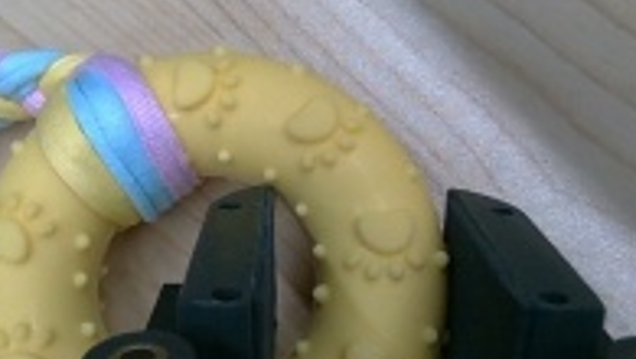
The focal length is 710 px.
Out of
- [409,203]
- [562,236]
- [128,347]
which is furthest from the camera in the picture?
[562,236]

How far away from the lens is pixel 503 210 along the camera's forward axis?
92 mm

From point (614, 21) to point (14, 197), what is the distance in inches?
3.99

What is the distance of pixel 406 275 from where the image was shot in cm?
8.7

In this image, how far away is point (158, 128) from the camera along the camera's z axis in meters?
0.101

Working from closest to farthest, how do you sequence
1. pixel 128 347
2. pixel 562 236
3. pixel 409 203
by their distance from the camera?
pixel 128 347 < pixel 409 203 < pixel 562 236

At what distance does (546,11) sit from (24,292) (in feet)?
0.313

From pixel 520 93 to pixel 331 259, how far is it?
51 mm

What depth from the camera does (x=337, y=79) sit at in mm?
124

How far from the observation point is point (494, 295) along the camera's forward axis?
7.8 cm

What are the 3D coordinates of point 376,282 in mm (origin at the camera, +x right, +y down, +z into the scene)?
(7, 13, 87)

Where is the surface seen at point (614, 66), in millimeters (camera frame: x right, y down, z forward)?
(50, -19, 121)

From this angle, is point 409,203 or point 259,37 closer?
point 409,203

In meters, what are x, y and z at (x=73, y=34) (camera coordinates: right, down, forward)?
(-0.045, -0.026, 0.130)

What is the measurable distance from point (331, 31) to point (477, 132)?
31 mm

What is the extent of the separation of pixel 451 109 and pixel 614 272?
0.037 metres

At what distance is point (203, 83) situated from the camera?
96 mm

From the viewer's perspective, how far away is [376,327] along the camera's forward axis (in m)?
0.085

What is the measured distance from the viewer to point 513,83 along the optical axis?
0.398 feet

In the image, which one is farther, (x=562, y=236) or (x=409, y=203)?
(x=562, y=236)

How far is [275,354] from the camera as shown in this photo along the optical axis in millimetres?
98

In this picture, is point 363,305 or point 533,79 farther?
point 533,79
